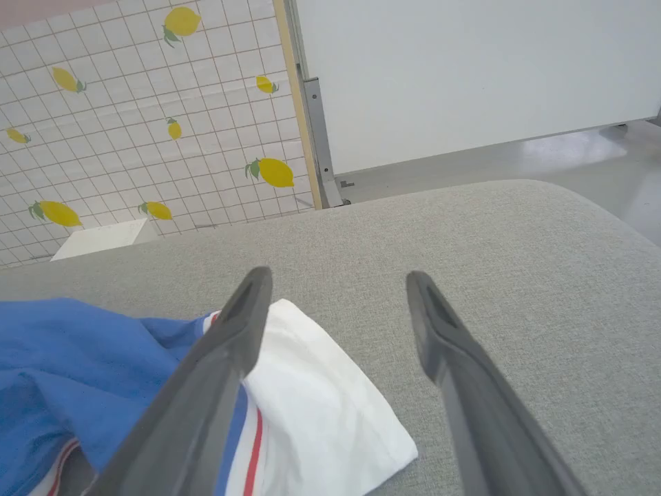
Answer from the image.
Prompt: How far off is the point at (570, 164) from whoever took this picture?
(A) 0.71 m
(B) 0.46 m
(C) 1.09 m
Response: C

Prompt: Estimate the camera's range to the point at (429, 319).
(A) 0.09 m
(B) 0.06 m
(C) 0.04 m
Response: A

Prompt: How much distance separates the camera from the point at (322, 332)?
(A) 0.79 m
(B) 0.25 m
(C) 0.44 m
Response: B

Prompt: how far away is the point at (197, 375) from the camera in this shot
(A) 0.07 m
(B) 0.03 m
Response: A

